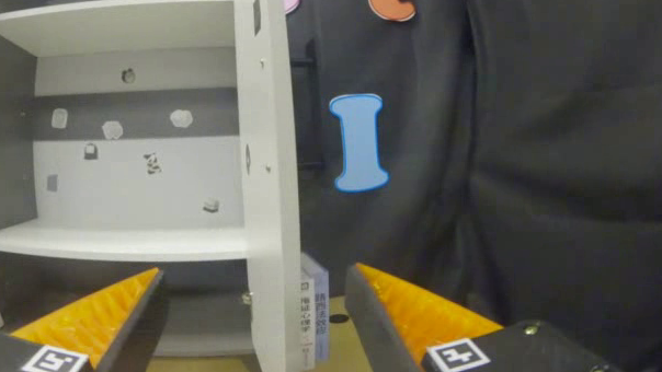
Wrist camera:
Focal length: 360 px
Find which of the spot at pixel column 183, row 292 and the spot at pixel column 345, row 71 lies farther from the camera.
The spot at pixel column 345, row 71 is the more distant one.
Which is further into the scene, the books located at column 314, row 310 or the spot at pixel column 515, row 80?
The spot at pixel column 515, row 80 is further away.
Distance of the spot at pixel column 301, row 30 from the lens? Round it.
Maybe 38 inches.
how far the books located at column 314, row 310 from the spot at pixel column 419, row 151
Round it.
It comes to 26 inches.
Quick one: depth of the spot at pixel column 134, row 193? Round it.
I'd say 28 inches.
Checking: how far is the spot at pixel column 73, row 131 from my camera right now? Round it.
The depth is 25 inches.
